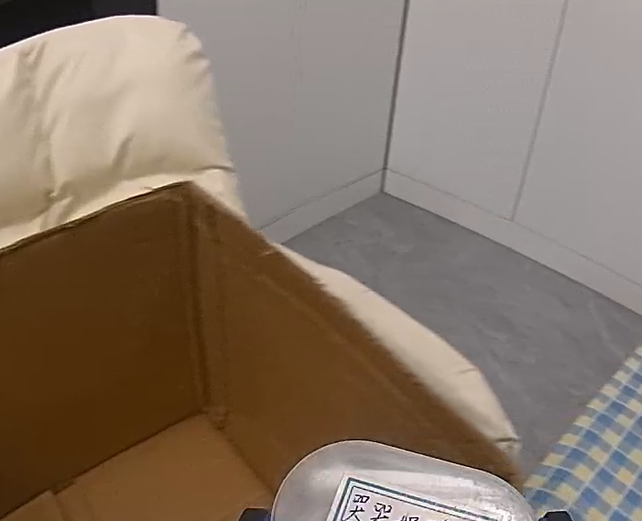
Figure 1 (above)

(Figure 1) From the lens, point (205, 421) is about 45.7 centimeters away.
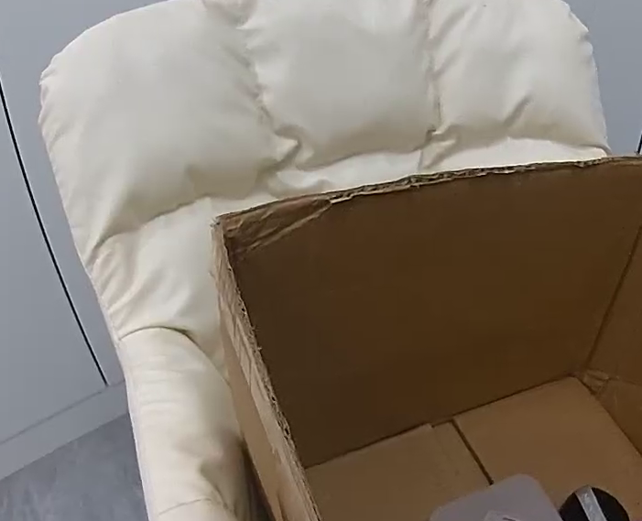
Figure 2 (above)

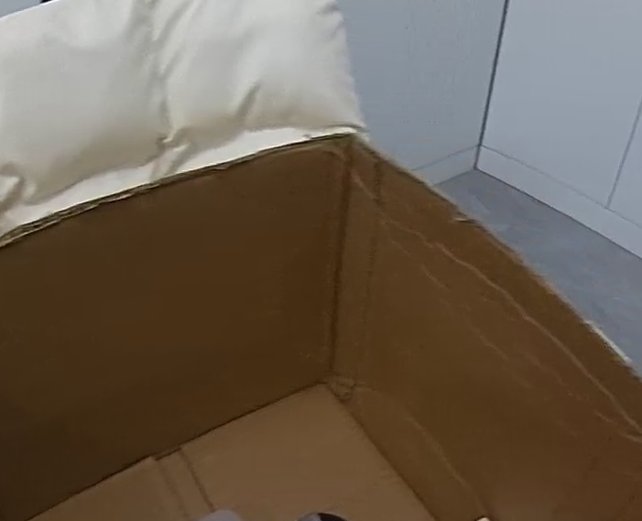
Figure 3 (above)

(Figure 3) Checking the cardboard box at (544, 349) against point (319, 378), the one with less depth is the cardboard box at (544, 349).
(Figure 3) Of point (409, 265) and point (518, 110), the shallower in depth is point (409, 265).
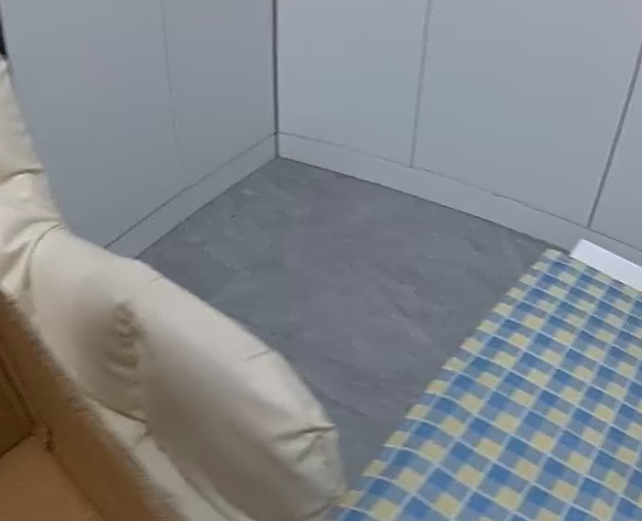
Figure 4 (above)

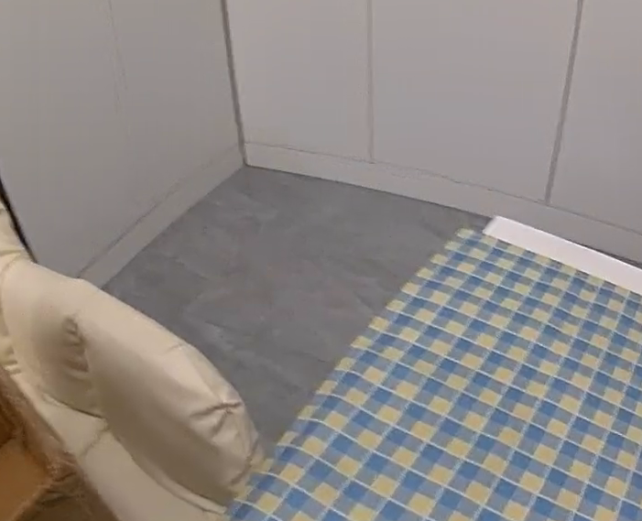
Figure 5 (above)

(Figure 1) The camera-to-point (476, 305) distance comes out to 127.6 centimeters.
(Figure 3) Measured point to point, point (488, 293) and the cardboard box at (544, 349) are 4.0 centimeters apart.
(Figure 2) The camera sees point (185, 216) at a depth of 41.5 centimeters.
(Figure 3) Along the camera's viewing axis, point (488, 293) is 26.1 centimeters out.
